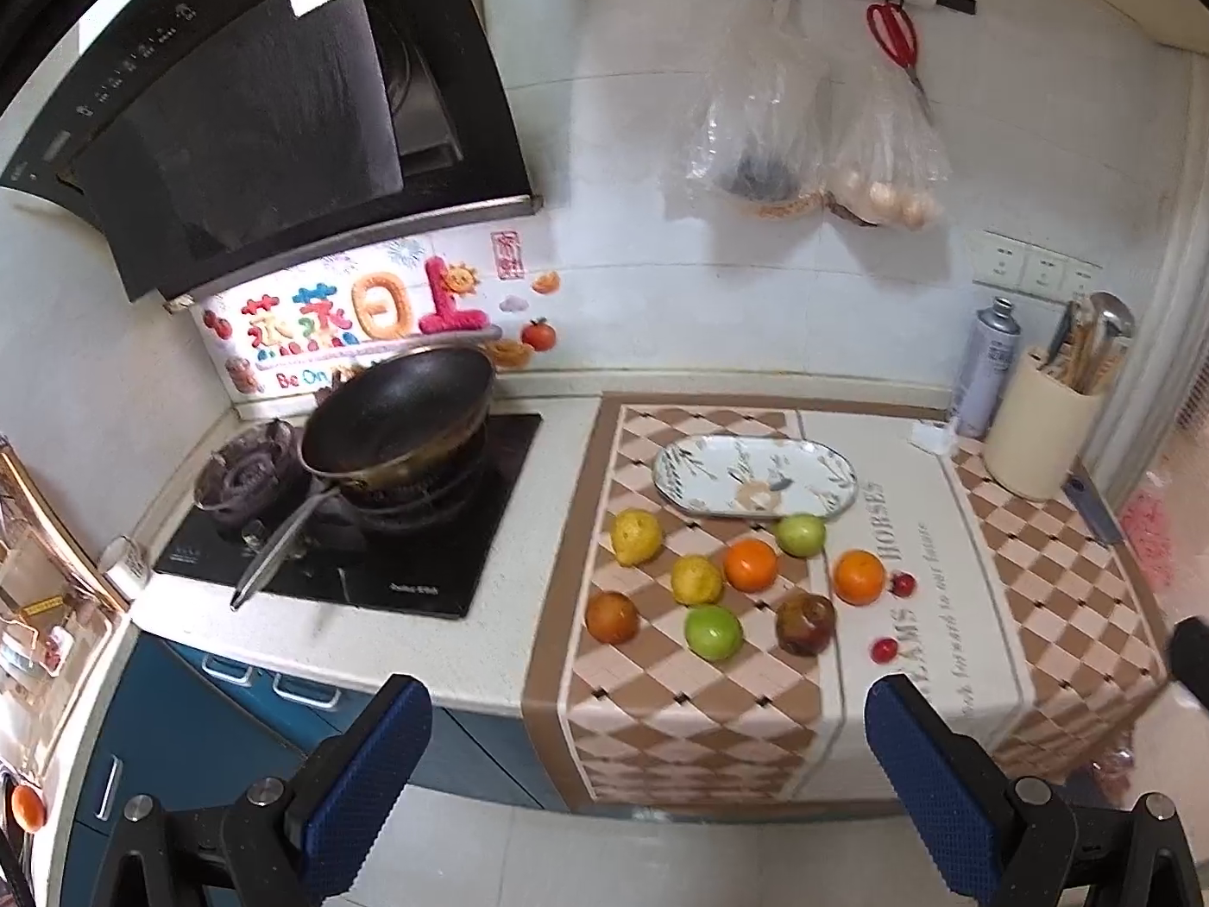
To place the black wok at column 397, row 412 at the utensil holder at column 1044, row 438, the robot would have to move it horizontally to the right in the image.
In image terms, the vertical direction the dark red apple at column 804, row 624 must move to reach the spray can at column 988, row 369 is up.
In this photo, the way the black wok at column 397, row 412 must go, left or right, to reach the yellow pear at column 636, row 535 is right.
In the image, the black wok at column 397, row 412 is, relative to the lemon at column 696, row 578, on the left.
